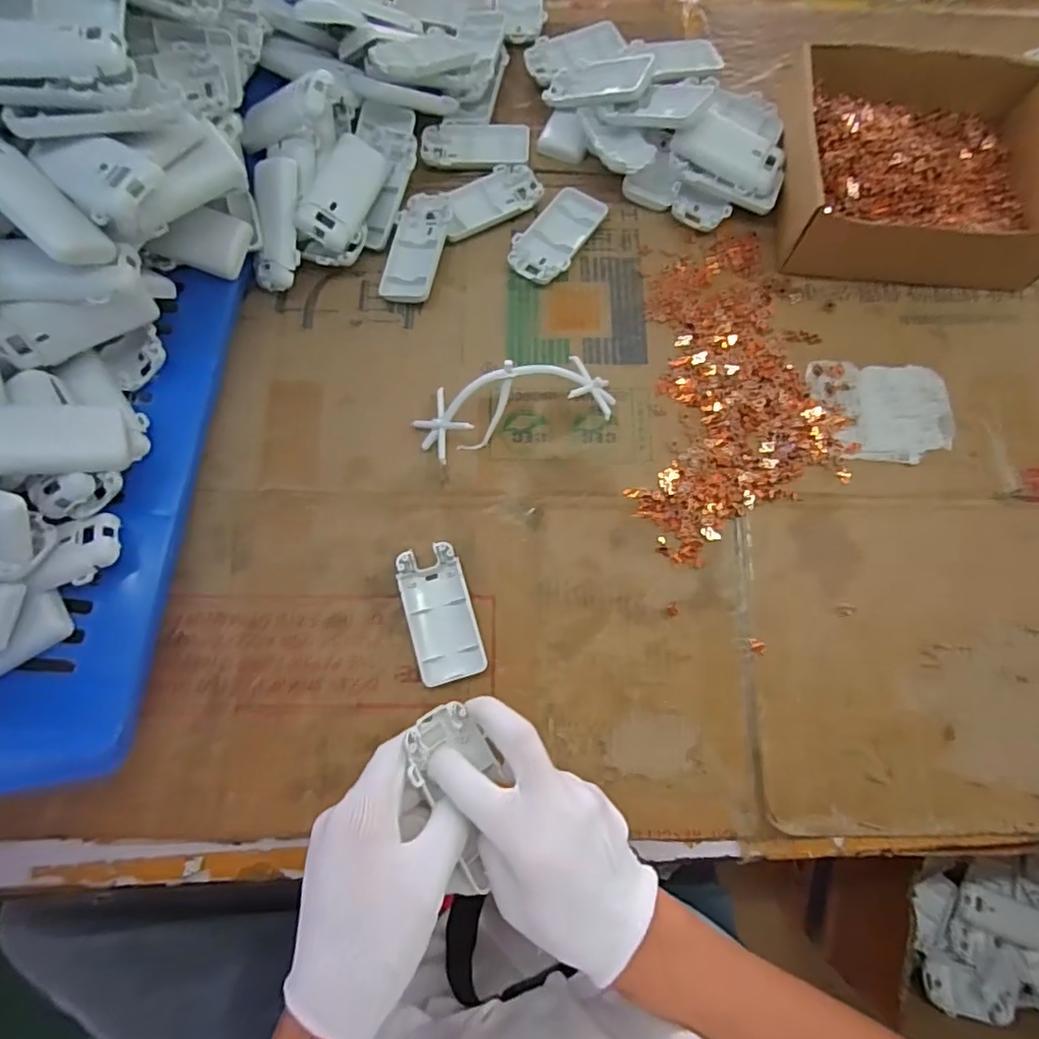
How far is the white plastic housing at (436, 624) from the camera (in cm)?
42.3
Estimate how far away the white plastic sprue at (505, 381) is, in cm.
44.6
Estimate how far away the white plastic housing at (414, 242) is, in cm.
49.7
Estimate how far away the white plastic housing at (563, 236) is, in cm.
50.3
